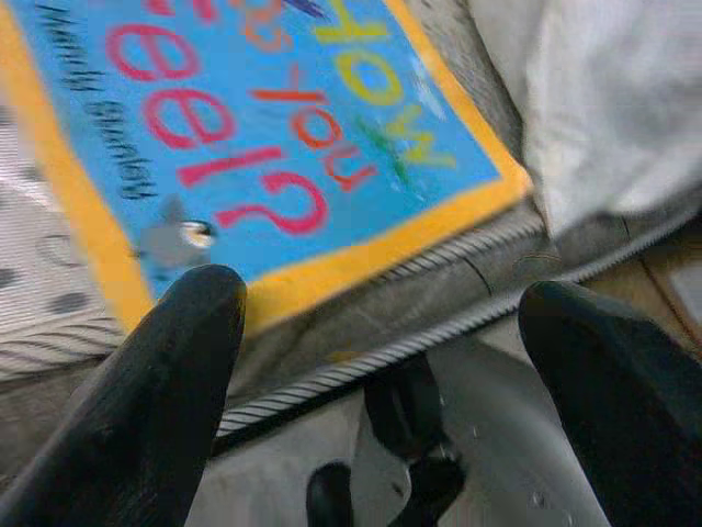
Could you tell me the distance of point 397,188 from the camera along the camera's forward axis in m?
0.175

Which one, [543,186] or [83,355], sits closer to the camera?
[83,355]

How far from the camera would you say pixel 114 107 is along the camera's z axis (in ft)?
0.434

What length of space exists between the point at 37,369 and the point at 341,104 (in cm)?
13.3

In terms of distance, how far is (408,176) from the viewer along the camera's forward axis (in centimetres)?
18.0

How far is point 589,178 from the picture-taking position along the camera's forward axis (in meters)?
0.216

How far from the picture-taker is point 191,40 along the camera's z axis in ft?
0.502

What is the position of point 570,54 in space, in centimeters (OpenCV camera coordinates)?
(9.6, -9.2, 19.7)

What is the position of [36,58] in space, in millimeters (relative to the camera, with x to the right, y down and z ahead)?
(-92, -59, 128)

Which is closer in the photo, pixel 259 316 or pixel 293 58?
pixel 259 316

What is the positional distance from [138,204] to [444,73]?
165 mm

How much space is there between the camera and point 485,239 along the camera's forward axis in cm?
19.9

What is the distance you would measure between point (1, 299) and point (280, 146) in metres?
0.090

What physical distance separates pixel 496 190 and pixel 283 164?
0.347ft

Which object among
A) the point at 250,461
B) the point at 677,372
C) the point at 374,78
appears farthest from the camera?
the point at 250,461

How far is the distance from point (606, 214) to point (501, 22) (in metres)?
0.116

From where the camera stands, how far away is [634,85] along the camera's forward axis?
20.0 centimetres

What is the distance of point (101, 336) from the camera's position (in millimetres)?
115

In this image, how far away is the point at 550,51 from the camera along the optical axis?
20.3 centimetres

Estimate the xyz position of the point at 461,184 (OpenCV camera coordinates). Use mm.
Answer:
(47, -34, 196)

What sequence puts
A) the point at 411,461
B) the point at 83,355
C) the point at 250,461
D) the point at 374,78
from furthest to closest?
the point at 250,461, the point at 411,461, the point at 374,78, the point at 83,355

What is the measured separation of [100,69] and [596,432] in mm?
158

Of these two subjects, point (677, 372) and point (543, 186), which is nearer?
point (677, 372)
